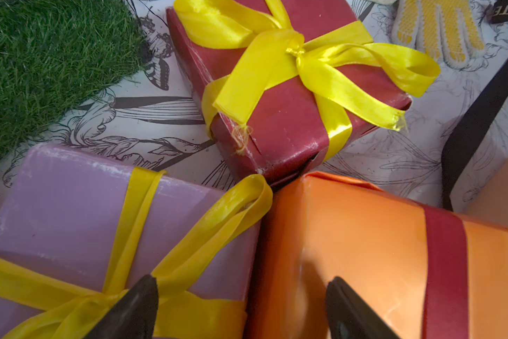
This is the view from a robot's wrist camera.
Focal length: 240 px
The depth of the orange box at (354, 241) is 10.4 cm.
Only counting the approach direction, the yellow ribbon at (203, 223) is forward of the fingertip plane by 3.1 cm.
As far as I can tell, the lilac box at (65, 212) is 11.9 cm from the camera.
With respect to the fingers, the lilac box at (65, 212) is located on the left.
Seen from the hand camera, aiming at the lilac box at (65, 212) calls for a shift up.
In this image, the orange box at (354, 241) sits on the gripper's right.
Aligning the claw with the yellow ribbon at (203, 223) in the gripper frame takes 2.1 cm left and 0.4 cm up.
